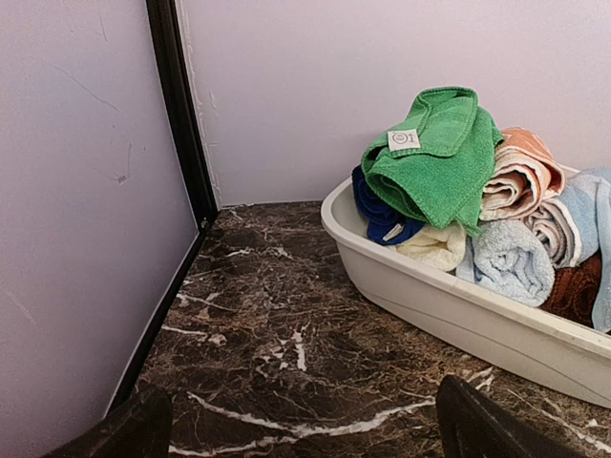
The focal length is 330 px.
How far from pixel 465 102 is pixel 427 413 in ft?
0.89

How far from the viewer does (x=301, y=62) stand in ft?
1.27

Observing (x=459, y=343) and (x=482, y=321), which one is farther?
(x=459, y=343)

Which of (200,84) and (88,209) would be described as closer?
(88,209)

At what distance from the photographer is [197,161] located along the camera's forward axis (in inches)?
17.62

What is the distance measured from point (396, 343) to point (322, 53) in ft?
1.14

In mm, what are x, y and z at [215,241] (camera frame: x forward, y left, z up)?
(391, 100, -15)

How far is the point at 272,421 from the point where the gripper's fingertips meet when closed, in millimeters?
128

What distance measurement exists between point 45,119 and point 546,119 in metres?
0.61

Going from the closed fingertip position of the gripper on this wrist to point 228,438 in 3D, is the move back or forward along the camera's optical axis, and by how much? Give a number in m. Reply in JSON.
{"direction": "forward", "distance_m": 0.092}

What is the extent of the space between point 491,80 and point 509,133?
5.96 inches

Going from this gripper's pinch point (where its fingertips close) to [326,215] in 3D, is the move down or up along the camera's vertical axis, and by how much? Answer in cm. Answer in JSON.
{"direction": "up", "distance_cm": 6.6}

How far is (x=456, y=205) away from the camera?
0.22 metres

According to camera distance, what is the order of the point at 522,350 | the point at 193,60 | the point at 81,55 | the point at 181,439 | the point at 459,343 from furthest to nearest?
the point at 193,60 > the point at 81,55 > the point at 459,343 > the point at 181,439 > the point at 522,350

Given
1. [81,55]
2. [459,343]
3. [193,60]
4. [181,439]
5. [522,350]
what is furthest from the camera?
[193,60]

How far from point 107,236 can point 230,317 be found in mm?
145

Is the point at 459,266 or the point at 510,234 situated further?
the point at 459,266

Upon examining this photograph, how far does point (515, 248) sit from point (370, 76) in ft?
0.92

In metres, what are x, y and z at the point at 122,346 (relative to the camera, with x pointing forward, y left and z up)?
(0.284, 0.176, -0.118)

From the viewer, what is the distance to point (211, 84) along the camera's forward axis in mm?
411

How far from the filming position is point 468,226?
0.763ft

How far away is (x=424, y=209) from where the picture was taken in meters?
0.22

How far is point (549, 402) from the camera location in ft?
0.53

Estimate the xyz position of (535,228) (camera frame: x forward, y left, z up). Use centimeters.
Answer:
(23.0, -20.4, 0.1)

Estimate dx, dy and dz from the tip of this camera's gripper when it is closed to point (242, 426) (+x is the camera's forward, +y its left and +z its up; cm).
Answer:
(9.9, 3.9, -7.9)

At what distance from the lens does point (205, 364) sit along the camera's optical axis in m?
0.24

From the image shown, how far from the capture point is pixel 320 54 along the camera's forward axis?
37.8cm
